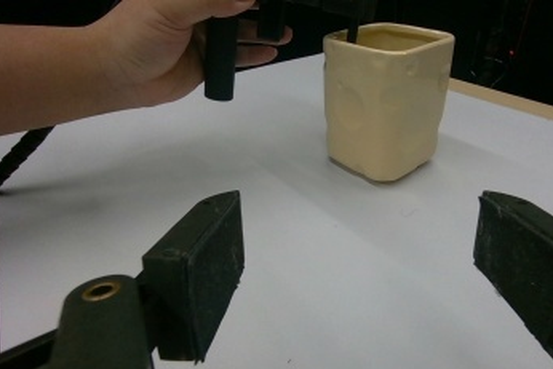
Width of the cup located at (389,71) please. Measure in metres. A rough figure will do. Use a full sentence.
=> To fit around the cup located at (389,71), the fingers should spread 0.09 metres.
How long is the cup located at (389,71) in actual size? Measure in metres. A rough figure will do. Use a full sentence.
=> The longest side of the cup located at (389,71) is approximately 0.14 metres.
